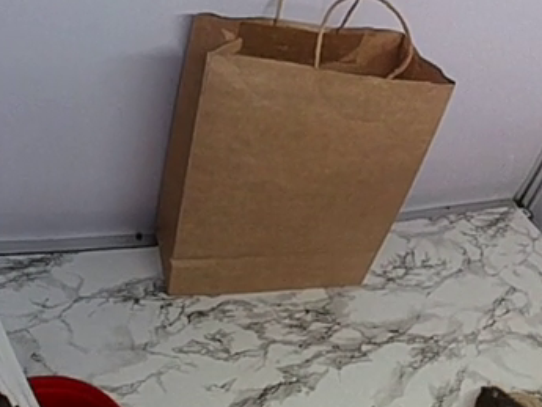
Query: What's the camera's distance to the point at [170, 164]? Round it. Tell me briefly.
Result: 59 cm, roughly.
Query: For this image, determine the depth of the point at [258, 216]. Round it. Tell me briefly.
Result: About 56 cm from the camera.
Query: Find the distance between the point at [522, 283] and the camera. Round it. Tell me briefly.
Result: Depth: 78 cm.
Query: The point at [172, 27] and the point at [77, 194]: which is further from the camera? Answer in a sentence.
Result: The point at [77, 194] is deeper.
